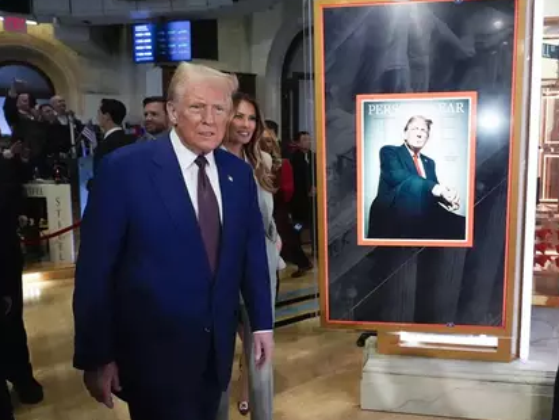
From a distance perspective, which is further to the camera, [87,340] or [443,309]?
[443,309]

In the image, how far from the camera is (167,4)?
31.0 feet

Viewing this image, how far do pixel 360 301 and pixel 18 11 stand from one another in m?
9.21

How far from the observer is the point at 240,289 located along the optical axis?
1835 mm

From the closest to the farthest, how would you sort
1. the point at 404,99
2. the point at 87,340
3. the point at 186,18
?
the point at 87,340 < the point at 404,99 < the point at 186,18

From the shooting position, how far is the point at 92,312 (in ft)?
4.96

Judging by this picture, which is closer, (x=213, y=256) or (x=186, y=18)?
(x=213, y=256)

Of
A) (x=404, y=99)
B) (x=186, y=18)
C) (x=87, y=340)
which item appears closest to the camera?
(x=87, y=340)

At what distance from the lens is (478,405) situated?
9.06 feet

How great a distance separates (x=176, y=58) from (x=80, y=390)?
298 inches

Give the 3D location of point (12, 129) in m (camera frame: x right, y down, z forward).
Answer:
(-3.39, -1.03, 7.21)

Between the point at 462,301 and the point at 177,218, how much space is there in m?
1.77

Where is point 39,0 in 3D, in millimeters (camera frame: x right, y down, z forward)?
(-4154, -3652, 9812)

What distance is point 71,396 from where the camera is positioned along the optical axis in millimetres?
3383

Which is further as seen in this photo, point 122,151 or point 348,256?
point 348,256

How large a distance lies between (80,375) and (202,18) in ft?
26.0

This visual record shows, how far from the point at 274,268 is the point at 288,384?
3.48 feet

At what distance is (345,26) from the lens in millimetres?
2613

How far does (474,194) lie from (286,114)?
732cm

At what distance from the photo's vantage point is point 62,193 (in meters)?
6.43

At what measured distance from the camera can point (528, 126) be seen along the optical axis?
100 inches

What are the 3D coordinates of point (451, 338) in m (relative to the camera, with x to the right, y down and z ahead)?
(1.00, 0.74, 2.99)

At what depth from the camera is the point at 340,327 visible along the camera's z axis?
9.41 feet
